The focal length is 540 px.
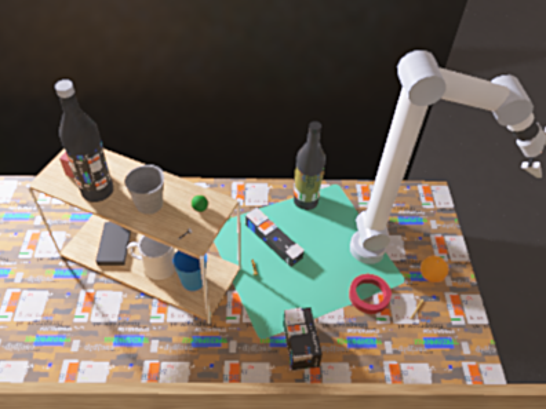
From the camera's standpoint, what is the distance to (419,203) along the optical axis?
5.375 ft

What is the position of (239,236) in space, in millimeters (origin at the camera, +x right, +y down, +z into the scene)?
(-84, 78, 1345)

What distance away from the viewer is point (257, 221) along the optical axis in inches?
59.93

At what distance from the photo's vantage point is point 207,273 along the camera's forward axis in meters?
1.442

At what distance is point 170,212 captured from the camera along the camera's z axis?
3.984 ft

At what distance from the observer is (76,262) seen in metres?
1.459

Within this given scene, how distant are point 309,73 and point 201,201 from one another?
29.52 inches

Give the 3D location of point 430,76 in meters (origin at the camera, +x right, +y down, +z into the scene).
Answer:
(0.294, -0.239, 1.015)

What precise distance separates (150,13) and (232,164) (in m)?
0.675

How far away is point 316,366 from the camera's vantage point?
129.6 centimetres

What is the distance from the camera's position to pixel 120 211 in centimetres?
121.2

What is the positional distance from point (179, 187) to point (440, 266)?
0.697 meters

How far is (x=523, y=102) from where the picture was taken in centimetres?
112.1

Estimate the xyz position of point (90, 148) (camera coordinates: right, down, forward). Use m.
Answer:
(-0.374, -0.116, 1.106)

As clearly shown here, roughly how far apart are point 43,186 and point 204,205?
0.387 metres

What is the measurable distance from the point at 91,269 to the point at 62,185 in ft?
0.955

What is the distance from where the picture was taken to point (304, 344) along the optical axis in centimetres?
125.7

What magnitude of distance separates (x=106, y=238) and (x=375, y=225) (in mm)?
718
